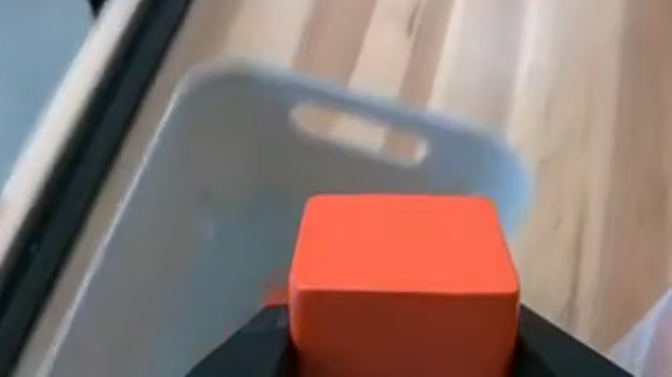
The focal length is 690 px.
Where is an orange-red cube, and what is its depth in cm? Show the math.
Pixel: (404, 324)
Opposite edges: (291, 332), (517, 332)
Apparent size = 517 - 291 = 226 px
Physical size ~ 2.8 cm
Distance from the camera = focal length * physical size / apparent size = 690 * 2.8 / 226 = 8.5 cm
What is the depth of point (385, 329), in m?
0.086
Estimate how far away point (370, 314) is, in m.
0.085
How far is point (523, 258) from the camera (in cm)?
33.9
